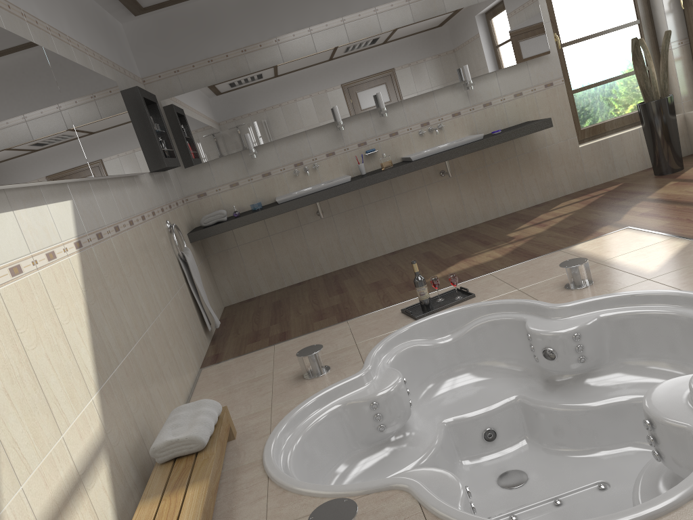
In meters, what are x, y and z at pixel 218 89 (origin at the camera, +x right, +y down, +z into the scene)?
(-1.10, -1.47, 5.16)

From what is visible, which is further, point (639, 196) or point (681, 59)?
point (681, 59)

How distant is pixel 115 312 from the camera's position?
272cm

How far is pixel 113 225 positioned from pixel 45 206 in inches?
30.0

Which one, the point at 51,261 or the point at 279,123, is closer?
the point at 51,261

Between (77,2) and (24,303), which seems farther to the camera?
(77,2)

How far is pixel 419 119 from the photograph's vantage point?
5.47m

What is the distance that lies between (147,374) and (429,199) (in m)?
3.42

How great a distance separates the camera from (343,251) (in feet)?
18.4

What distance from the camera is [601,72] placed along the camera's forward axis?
5764 mm

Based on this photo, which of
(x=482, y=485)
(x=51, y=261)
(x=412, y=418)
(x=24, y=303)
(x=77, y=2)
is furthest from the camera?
(x=77, y=2)

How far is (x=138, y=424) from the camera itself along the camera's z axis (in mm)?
2566

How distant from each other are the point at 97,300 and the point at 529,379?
7.20 ft

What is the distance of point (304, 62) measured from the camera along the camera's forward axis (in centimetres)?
520

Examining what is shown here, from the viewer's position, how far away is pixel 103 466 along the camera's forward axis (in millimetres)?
2116

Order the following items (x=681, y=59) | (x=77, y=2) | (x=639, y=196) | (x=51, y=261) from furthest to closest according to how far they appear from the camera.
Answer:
(x=681, y=59), (x=639, y=196), (x=77, y=2), (x=51, y=261)

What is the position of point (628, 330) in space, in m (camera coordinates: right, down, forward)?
(1.36, 0.34, 2.89)

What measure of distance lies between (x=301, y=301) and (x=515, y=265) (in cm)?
174

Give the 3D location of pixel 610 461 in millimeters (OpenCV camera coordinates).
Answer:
(1223, 932, 2777)

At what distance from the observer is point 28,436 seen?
5.64 feet

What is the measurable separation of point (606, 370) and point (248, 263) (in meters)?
3.41

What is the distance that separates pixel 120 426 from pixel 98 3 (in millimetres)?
3409

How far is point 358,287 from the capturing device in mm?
4732
